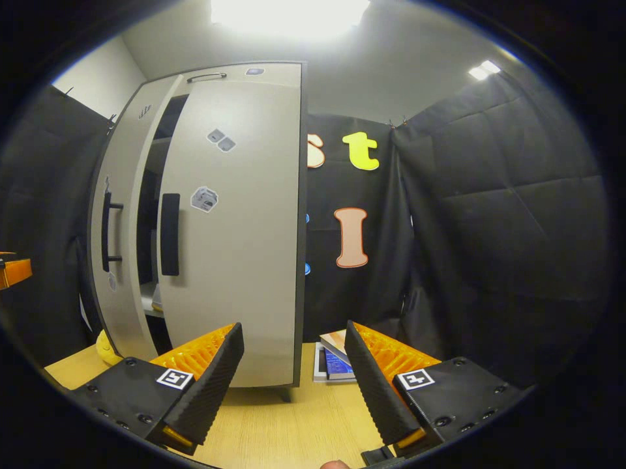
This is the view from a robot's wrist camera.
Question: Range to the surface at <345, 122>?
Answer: ~43.6 inches.

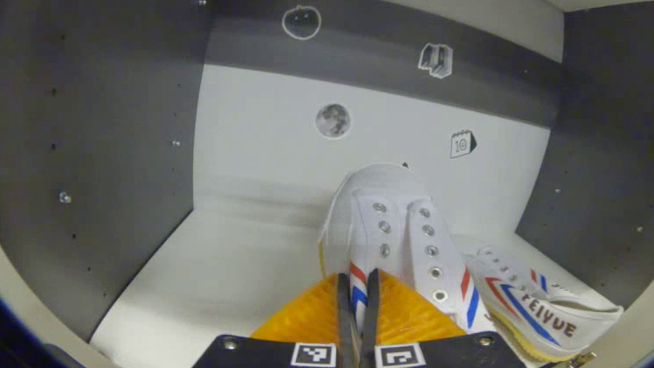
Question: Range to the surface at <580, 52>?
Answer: ~9.1 inches.

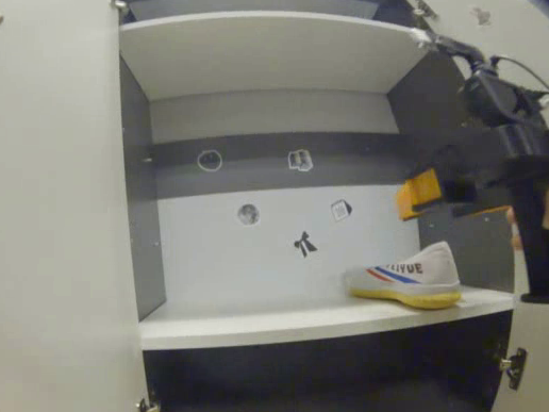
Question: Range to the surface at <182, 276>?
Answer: ~21.6 inches.

